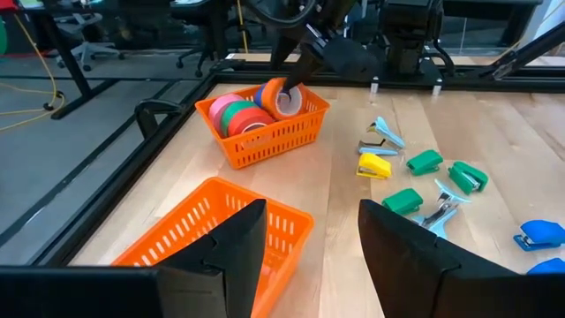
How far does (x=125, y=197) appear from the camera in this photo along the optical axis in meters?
0.34

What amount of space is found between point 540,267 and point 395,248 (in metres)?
0.24

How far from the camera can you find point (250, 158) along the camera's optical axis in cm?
36.2

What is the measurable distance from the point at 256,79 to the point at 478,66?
16.67 inches

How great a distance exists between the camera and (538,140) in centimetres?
38.6

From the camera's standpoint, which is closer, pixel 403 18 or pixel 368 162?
pixel 368 162

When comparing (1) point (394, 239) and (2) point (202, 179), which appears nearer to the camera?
(1) point (394, 239)

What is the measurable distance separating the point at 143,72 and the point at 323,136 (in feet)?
10.08

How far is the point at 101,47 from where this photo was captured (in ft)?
10.66

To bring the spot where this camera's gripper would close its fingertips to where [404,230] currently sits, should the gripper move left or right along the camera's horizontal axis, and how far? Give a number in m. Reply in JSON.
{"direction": "right", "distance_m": 0.023}

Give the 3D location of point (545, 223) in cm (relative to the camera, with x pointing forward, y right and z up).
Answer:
(25.7, 23.6, -5.6)

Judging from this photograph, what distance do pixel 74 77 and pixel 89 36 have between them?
1.14m

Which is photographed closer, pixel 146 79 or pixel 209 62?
pixel 146 79

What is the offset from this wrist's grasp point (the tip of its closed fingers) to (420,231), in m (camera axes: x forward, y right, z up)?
(-0.033, 0.027, 0.000)

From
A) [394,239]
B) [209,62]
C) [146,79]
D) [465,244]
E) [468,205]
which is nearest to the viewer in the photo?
[394,239]

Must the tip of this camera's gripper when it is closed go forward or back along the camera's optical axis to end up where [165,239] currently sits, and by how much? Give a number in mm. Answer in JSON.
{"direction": "forward", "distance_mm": 129}

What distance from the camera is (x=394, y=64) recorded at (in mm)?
510

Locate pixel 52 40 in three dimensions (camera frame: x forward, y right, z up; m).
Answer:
(2.223, -1.830, 0.956)

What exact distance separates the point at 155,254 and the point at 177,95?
2459 millimetres

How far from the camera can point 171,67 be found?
3.01 metres

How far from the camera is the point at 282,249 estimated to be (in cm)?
26.3

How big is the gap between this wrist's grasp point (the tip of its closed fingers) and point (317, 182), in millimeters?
236

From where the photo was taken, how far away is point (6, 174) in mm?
1733

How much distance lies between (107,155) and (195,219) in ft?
6.24

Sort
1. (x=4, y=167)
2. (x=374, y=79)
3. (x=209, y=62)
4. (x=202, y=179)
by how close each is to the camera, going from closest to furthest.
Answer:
(x=202, y=179)
(x=374, y=79)
(x=4, y=167)
(x=209, y=62)

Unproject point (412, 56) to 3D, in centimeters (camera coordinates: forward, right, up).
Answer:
(49.0, 22.0, 18.2)

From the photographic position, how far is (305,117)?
1.192 ft
